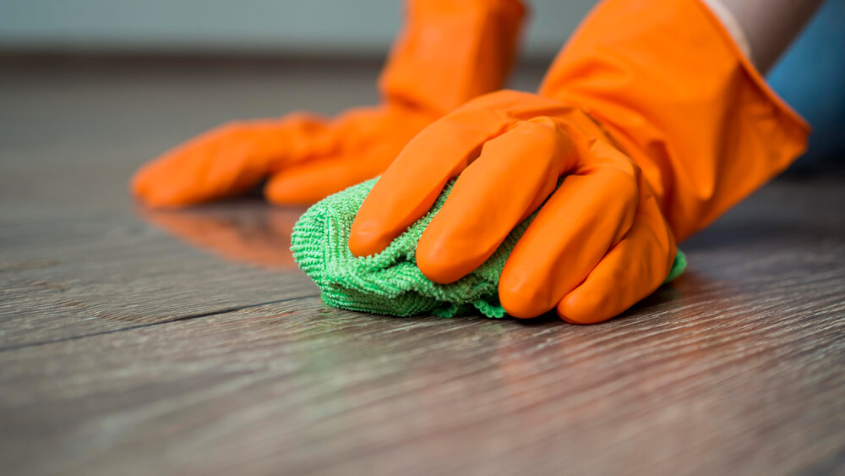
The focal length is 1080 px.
Query: How far back from the lens is the green microfiber cloth? A rough figure will do.
Result: roughly 16 inches
